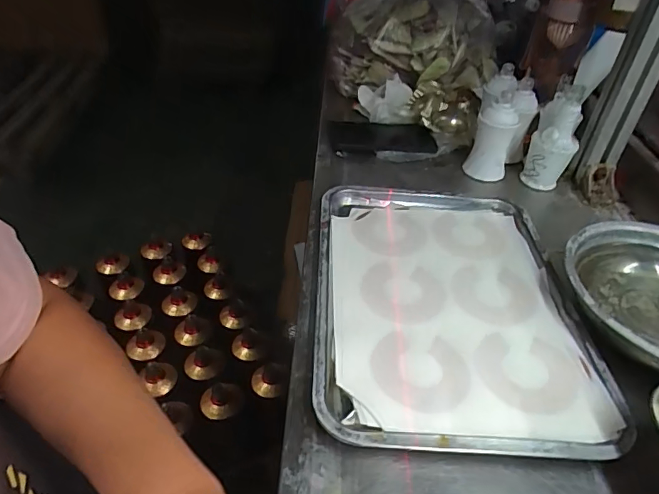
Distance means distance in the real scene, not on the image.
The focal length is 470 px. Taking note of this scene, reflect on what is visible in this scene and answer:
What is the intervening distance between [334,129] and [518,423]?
0.588 m

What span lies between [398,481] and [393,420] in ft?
0.142

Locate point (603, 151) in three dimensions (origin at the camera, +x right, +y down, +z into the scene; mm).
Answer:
(382, -134, 663)

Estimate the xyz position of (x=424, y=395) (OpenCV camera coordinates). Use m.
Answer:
(0.079, 0.124, 0.393)

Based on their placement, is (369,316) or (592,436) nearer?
(592,436)

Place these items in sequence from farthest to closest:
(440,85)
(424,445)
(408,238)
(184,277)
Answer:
(184,277) → (440,85) → (408,238) → (424,445)

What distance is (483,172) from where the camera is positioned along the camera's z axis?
68.1 centimetres

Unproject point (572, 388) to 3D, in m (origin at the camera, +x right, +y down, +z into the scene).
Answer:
(0.209, 0.121, 0.408)

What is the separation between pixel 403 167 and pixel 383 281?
28.9cm

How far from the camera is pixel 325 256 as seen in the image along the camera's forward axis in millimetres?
502

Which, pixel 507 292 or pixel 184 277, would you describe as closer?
pixel 507 292

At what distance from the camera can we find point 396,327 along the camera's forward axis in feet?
1.487

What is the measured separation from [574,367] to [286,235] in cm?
107.6

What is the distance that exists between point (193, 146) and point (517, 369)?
4.225ft

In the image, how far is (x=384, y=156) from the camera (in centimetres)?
72.3

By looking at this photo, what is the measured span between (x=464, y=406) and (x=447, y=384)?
24 mm

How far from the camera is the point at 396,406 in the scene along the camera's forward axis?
383 millimetres

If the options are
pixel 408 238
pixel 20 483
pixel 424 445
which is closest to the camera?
pixel 20 483

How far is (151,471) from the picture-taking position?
25.5cm

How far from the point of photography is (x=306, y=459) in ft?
1.143

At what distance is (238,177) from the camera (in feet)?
4.504

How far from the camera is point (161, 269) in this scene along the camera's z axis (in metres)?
1.138

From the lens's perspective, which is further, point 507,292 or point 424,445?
point 507,292
